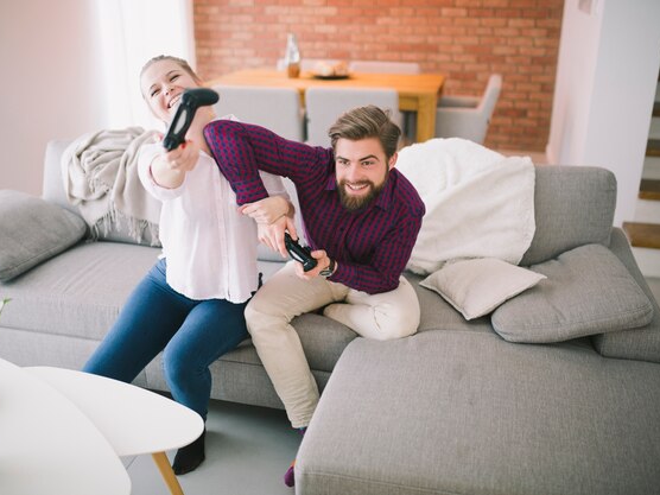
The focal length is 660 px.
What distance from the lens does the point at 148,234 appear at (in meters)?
2.43

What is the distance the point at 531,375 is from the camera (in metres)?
1.63

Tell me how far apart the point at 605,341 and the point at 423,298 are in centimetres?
53

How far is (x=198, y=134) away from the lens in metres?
1.69

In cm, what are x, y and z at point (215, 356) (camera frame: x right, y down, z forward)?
(-31, 29, 174)

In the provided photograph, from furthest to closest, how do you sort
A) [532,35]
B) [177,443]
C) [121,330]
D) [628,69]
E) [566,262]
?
[532,35]
[628,69]
[566,262]
[121,330]
[177,443]

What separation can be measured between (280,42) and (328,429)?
4.58 metres

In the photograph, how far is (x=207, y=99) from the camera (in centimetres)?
128

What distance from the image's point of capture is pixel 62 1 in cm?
392

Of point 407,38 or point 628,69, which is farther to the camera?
point 407,38

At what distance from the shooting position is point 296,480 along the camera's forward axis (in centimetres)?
139

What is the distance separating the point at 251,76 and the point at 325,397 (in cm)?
327

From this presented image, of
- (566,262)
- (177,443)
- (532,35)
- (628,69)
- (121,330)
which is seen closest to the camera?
(177,443)

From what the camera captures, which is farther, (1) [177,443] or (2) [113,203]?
(2) [113,203]

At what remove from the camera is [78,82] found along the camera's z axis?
4.16m

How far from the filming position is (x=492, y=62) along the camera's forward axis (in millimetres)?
5188

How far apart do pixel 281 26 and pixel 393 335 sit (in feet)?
13.9

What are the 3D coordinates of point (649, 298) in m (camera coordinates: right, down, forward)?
(0.92, 0.15, 1.91)

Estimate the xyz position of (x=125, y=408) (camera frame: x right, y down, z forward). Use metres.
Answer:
(-0.44, 0.35, 1.42)

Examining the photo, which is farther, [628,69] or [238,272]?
[628,69]

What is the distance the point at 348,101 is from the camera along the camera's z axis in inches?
140

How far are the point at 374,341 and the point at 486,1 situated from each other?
13.1 ft

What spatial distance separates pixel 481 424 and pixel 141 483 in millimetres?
937
